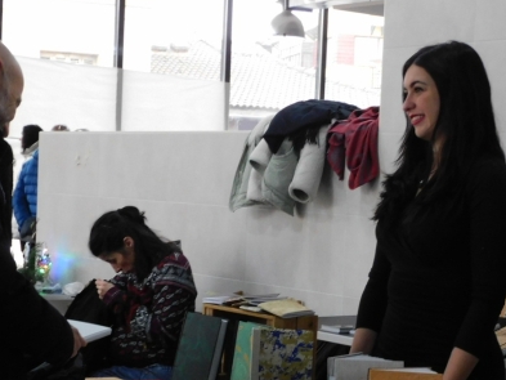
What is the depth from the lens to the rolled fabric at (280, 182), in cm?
455.9
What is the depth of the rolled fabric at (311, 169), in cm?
442.2
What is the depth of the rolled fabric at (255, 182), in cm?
469.9
